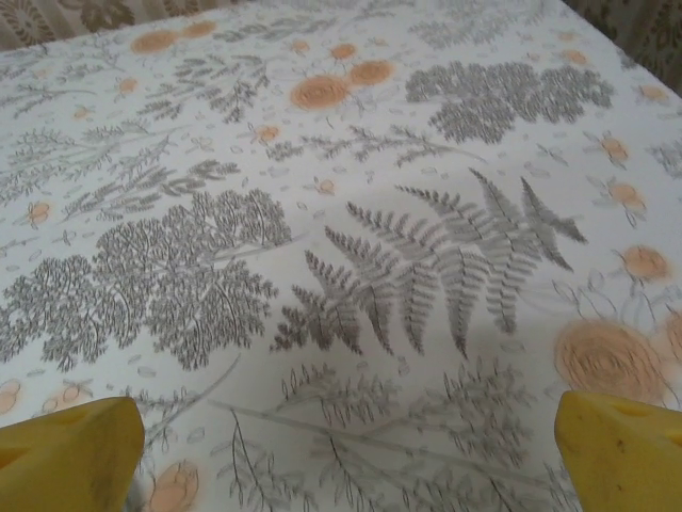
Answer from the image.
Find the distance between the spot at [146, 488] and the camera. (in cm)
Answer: 15.5 cm
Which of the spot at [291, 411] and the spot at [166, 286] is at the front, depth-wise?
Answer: the spot at [291, 411]
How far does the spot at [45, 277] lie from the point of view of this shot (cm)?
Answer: 21.9 cm
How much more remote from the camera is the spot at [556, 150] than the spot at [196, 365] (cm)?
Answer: 5.6 cm
